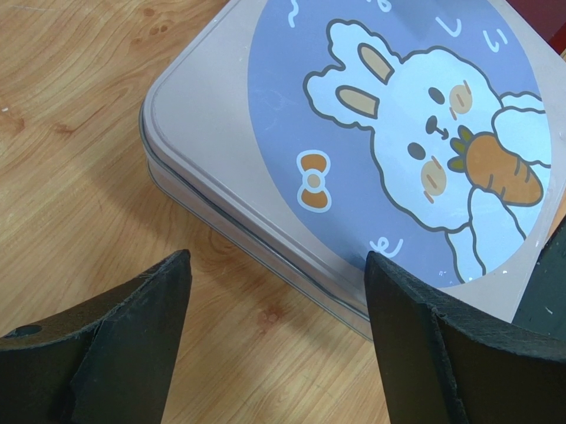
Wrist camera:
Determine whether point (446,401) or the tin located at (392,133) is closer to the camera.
Point (446,401)
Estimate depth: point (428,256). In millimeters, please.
Roughly 166 millimeters
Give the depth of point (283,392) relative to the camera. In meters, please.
Roughly 0.204 meters
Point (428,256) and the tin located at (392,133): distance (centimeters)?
Roughly 5.6 centimeters
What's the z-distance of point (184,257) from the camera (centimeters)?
Roughly 13.8 centimeters
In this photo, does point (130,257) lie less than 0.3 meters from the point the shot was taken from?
Yes
